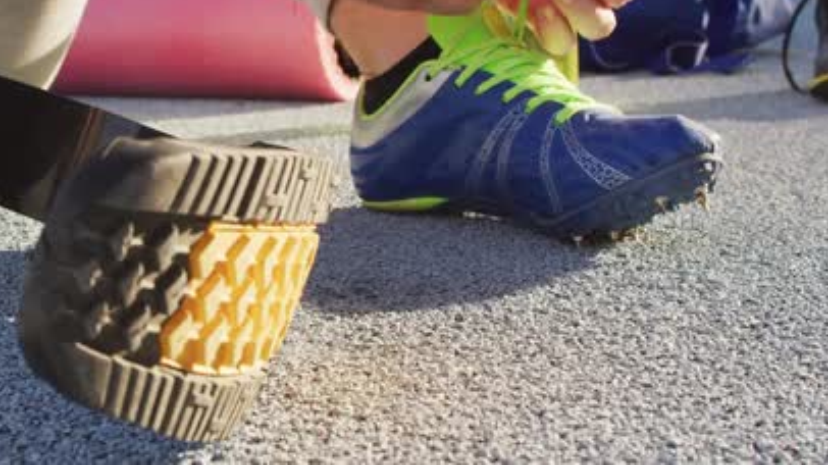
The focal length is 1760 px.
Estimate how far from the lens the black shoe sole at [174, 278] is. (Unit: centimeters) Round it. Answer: 81 centimeters
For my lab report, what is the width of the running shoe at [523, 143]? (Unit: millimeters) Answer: 111 millimeters
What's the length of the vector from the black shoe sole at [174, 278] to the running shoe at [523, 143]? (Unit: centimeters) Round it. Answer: 41 centimeters
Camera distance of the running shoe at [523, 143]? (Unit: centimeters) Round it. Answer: 115 centimeters
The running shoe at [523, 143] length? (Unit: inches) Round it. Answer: 10 inches
